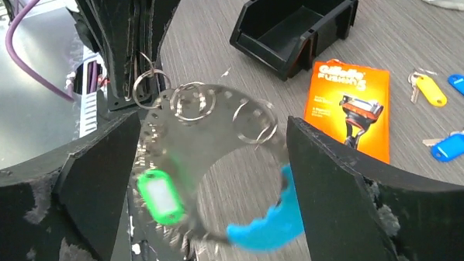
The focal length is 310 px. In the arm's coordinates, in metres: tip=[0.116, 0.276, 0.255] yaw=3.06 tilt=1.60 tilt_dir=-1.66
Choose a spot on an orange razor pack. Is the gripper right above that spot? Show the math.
Orange razor pack: pixel (348, 106)
Where the gripper would land: (249, 246)
Error right in the image ≈ 0.140 m
Error up in the image ≈ 0.153 m
Image right, in the arm's axes = (cos(yaw), sin(yaw)) = (cos(3.06), sin(3.06)) = (-0.997, 0.082)
Image up, in the arm's axes = (-sin(yaw), cos(yaw)) = (-0.082, -0.997)
Move = error right * image right + error up * image up = 0.140 * (-0.997, 0.082) + 0.153 * (-0.082, -0.997) = (-0.152, -0.141) m
Goal = tip + move = (0.116, 0.276) + (-0.152, -0.141) = (-0.036, 0.135) m
Distance to move = sqrt((-0.152)^2 + (-0.141)^2) = 0.207 m
Lined up (within 0.02 m)? 0.207 >= 0.02, so no
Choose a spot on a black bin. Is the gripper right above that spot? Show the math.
Black bin: pixel (297, 17)
Where the gripper would land: (249, 246)
Error right in the image ≈ 0.112 m
Error up in the image ≈ 0.362 m
Image right, in the arm's axes = (cos(yaw), sin(yaw)) = (cos(3.06), sin(3.06)) = (-0.997, 0.082)
Image up, in the arm's axes = (-sin(yaw), cos(yaw)) = (-0.082, -0.997)
Move = error right * image right + error up * image up = 0.112 * (-0.997, 0.082) + 0.362 * (-0.082, -0.997) = (-0.141, -0.352) m
Goal = tip + move = (0.116, 0.276) + (-0.141, -0.352) = (-0.025, -0.076) m
Distance to move = sqrt((-0.141)^2 + (-0.352)^2) = 0.379 m
Lined up (within 0.02 m)? 0.379 >= 0.02, so no
